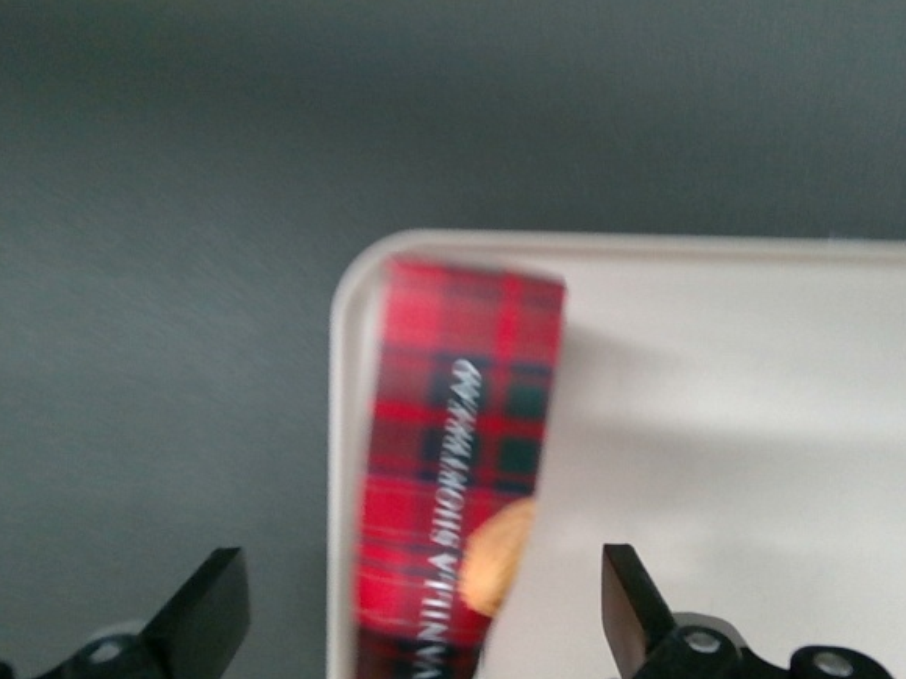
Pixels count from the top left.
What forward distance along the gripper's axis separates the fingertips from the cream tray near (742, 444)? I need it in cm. 7.7 cm
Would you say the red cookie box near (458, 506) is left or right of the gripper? right
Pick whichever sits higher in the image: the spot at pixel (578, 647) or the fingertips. the fingertips
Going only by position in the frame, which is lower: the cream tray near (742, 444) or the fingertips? the fingertips
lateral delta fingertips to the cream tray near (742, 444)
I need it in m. right by 0.123 m
